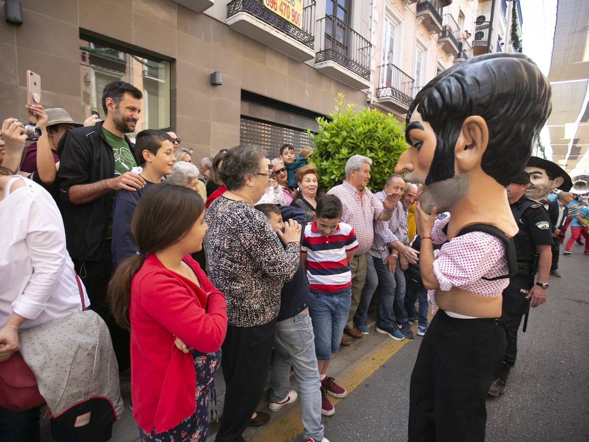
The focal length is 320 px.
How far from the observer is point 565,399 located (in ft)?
9.50

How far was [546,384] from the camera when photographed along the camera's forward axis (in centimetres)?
312

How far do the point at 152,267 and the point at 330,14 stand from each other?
35.7ft

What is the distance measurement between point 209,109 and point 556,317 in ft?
23.4

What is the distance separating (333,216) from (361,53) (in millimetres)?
10420

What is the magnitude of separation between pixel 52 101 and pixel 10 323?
4.41 metres

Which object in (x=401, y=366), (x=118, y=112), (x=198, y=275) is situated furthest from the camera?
(x=401, y=366)

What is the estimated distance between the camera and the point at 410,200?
440 cm

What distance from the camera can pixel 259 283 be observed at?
1.86 meters

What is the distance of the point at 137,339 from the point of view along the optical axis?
134 centimetres

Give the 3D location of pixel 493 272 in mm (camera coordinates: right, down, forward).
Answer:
(870, 228, 1427)

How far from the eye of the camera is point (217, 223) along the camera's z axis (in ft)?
5.92

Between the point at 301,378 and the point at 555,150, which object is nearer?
the point at 301,378

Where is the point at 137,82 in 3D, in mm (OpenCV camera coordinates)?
(-2970, -2617, 5898)

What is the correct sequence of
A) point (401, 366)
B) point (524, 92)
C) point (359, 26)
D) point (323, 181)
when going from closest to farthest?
point (524, 92)
point (401, 366)
point (323, 181)
point (359, 26)

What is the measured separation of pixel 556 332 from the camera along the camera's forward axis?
4.32 metres

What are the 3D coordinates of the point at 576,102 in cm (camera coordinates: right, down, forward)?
(1204, -507, 1402)

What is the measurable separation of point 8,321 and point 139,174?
4.24 ft

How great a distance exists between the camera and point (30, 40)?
4272 millimetres

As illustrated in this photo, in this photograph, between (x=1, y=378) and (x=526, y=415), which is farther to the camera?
(x=526, y=415)

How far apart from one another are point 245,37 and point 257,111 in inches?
67.1

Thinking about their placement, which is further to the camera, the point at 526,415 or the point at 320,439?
the point at 526,415

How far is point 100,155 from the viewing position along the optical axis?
2.45 metres
